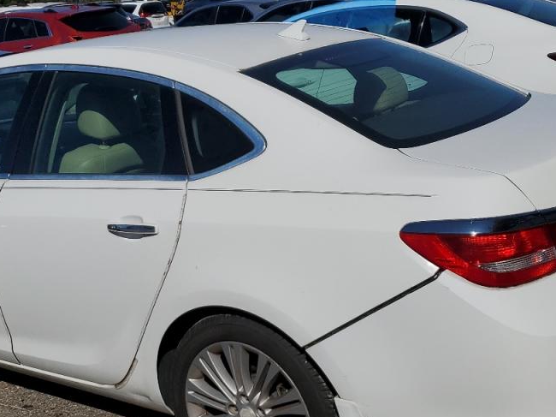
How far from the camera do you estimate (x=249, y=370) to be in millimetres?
2870

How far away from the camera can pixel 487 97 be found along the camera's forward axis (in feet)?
11.3

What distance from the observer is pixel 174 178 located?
303 centimetres

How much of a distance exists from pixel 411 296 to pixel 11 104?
2064 millimetres

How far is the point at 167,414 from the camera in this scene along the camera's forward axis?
12.2 feet

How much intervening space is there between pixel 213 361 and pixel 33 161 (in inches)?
46.7

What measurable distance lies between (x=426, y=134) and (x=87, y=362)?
5.09 ft

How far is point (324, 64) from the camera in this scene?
3354 mm

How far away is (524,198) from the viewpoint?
2.50 meters

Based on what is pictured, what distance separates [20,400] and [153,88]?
178cm

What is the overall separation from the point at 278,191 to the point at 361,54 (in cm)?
106

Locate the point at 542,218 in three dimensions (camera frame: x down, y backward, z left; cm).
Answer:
(3, -251, -76)

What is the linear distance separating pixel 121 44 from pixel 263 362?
1.46 meters

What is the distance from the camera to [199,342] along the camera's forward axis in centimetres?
294

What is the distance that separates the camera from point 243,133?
2.94 meters

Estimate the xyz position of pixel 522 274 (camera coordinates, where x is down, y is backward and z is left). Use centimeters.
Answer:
(19, -246, -69)

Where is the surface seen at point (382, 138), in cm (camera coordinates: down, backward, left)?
(-23, -285, -34)

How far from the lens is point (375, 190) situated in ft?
8.51
